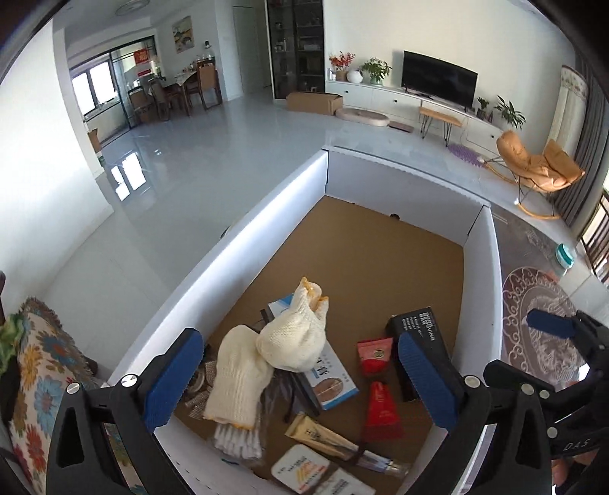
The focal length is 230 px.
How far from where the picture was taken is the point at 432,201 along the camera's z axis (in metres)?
0.379

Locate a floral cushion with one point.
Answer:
(42, 366)

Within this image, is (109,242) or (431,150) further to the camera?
(431,150)

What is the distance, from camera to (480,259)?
302mm

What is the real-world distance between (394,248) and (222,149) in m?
2.128

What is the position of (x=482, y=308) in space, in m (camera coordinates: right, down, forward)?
(0.246, 0.065, 0.242)

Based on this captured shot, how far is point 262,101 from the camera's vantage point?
9.863 feet

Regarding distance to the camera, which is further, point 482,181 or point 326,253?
point 482,181

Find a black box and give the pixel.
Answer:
(426, 335)

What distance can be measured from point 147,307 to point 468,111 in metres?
3.654

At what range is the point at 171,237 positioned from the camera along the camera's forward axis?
127.9 cm

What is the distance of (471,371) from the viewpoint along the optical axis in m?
0.201

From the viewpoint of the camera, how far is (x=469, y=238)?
0.370 metres

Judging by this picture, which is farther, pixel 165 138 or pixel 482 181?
pixel 165 138

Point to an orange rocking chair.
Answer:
[533,168]

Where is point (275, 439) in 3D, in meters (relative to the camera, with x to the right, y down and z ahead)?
(-0.030, 0.206, 0.209)

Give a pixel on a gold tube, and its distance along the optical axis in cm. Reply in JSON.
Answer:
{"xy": [320, 438], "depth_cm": 20.4}

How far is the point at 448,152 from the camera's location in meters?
1.944

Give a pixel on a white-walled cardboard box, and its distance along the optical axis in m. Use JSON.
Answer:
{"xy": [244, 236], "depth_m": 0.312}

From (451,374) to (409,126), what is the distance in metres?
3.030

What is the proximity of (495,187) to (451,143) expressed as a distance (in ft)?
2.823

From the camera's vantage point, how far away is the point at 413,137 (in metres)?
2.106

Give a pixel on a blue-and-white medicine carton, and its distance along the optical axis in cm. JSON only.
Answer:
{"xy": [335, 385], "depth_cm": 23.6}
